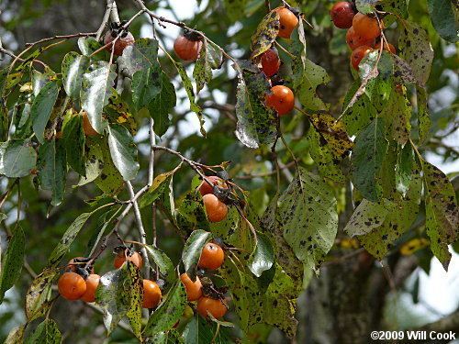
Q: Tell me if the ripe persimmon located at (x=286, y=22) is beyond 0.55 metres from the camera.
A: Yes.
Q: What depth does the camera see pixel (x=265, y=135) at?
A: About 1.30 metres.
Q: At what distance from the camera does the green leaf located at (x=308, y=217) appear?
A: About 1.37 metres.
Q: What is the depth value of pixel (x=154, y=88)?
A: About 1.31 metres.
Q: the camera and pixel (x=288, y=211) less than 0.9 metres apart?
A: No.
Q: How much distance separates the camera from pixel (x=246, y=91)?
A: About 1.31 metres.
